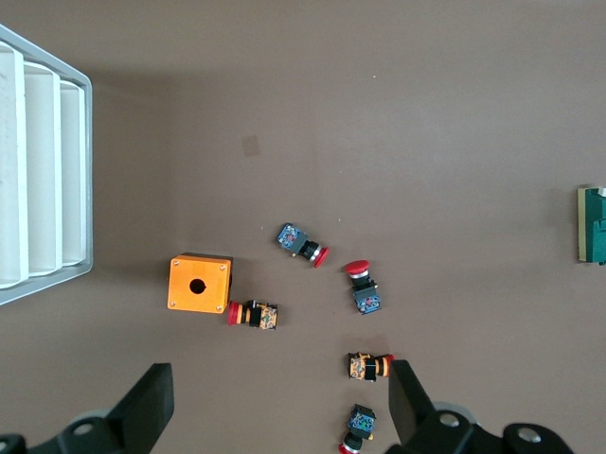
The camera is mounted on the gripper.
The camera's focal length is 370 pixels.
the spot at column 118, row 267 further than 100 cm from cam
Reply YES or NO.
NO.
Roughly how far is the spot at column 341, row 219 from the spot at column 118, row 267 in the actual scene? Answer in cm. Number only.
35.1
What is the direct line distance between the spot at column 329, row 406 and the spot at column 387, row 304? Answer in cm. Number only.
19.6
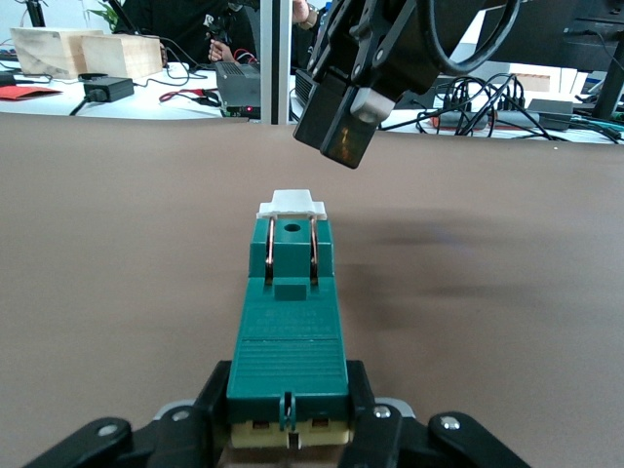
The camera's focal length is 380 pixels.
the spot at column 520, row 293 further than 50 cm from cam
Reply YES or NO.
NO.
Roughly how far is the spot at column 99, row 388 from the spot at column 179, row 302 in the actual scene? Answer in cm. Number only.
5.9
What is the direct line distance between the spot at column 57, row 127 and the spot at column 449, row 44? Answer in cm. Number only.
51.9
